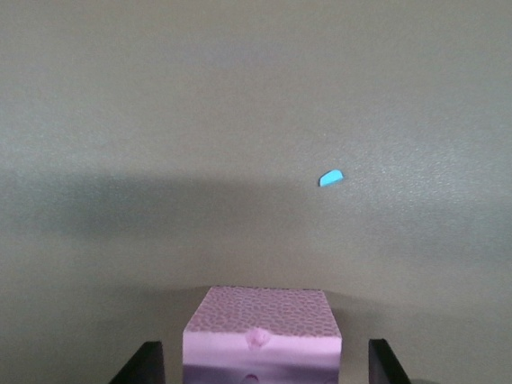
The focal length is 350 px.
Could you tell me the side and height adjustment to line the gripper up with the tiny blue crumb at (330,178)? Round it.
Answer: Right 3 centimetres, then up 8 centimetres
Hey, is the pink block at (264,361) within 6 centimetres of your fingertips right now?
Answer: Yep
